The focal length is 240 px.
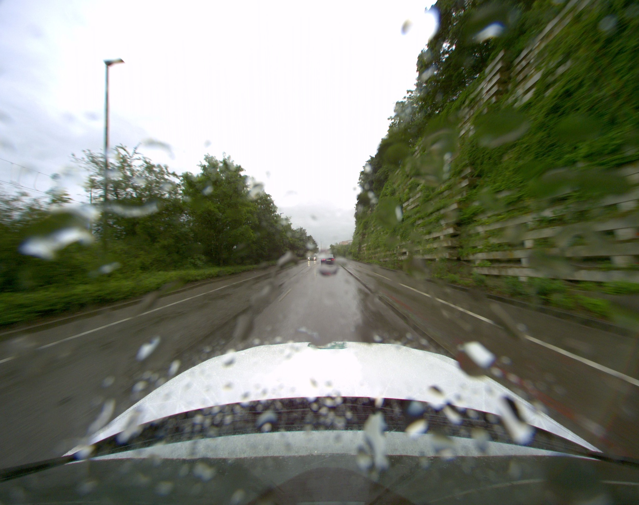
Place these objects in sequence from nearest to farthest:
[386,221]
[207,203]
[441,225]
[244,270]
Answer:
[441,225] → [207,203] → [244,270] → [386,221]

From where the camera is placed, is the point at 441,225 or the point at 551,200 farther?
the point at 441,225

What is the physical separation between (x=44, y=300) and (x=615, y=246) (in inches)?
503

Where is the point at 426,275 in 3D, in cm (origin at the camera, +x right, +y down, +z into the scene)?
(492, 118, 1147)

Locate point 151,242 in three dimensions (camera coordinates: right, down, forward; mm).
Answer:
(-8688, -437, 12080)

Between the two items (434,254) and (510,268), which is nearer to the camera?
(510,268)

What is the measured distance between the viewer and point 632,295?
171 inches

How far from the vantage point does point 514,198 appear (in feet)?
27.1

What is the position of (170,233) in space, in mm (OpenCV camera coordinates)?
(-8006, -925, 12452)

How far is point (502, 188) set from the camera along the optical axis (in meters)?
8.94

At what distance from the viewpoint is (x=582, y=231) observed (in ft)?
20.0

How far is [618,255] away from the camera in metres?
5.27

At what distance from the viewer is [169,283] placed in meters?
9.62

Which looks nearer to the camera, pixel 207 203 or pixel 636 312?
pixel 636 312

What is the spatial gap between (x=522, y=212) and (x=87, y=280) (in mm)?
13948

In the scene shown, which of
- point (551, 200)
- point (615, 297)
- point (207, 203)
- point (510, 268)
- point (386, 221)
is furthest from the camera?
point (386, 221)

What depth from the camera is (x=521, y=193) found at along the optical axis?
7.96m

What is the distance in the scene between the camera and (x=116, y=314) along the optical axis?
20.0 feet

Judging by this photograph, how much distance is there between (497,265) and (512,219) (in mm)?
1705

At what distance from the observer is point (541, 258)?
7.50 metres

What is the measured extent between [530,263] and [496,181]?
4.00 m

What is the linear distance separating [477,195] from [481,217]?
121cm

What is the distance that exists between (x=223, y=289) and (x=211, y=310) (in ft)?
12.9
